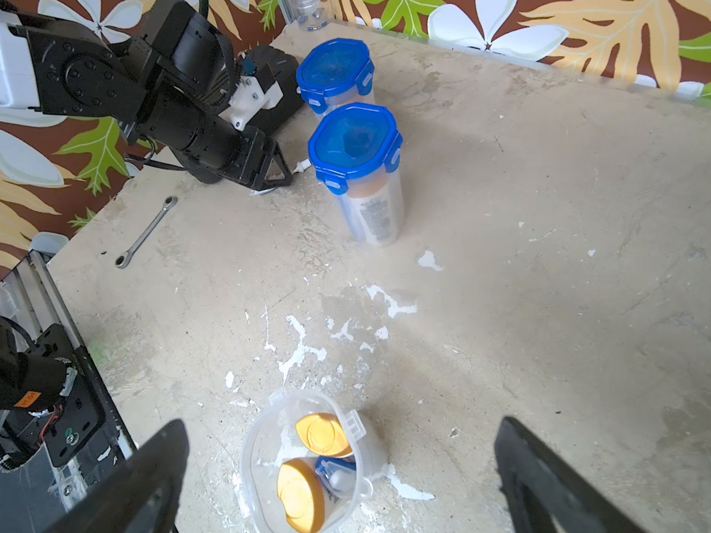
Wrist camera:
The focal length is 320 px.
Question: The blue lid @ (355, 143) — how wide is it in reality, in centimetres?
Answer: 8.3

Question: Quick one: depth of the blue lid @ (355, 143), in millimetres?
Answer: 301

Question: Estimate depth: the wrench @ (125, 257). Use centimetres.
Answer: 53.0

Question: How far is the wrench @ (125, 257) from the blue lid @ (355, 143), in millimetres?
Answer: 443

